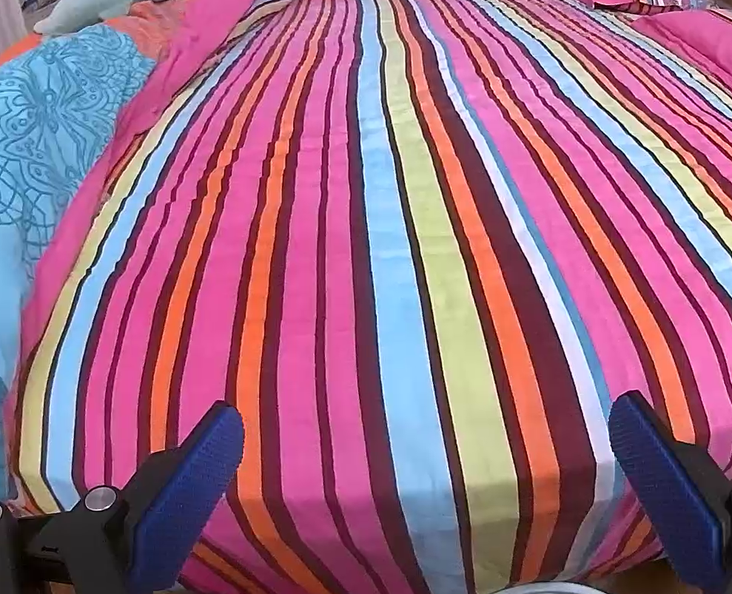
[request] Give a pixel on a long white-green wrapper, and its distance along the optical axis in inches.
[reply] There isn't a long white-green wrapper in this view.
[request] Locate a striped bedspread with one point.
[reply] (x=426, y=208)
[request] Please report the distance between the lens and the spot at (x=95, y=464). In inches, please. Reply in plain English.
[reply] Looking through the camera, the spot at (x=95, y=464) is about 10.5 inches away.
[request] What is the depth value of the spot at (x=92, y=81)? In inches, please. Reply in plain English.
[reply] The estimated depth of the spot at (x=92, y=81) from the camera is 19.3 inches.
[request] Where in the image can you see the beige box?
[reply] I can't see the beige box here.
